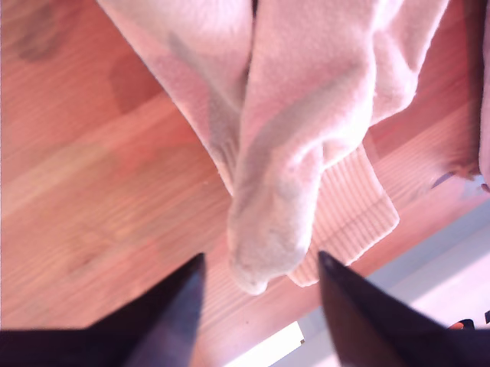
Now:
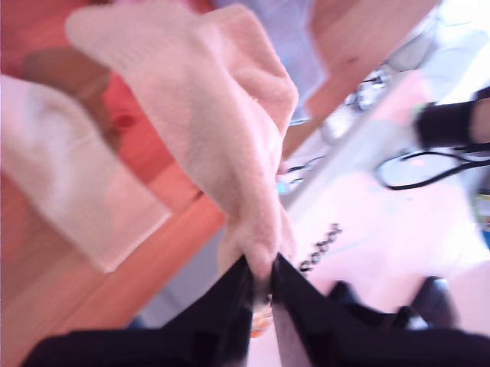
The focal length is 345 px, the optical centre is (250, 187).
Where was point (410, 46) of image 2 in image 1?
out of view
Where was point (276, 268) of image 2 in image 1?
on the gripper
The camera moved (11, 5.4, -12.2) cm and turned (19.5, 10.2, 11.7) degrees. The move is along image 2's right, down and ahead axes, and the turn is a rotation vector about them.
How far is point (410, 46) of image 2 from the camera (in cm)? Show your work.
Same point in image 1: out of view, so can't triangulate
Estimated depth ≈ 46.5 cm
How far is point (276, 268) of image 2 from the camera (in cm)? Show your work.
Same point in image 1: it moves with the camera, so can't triangulate
Estimated depth ≈ 11.5 cm
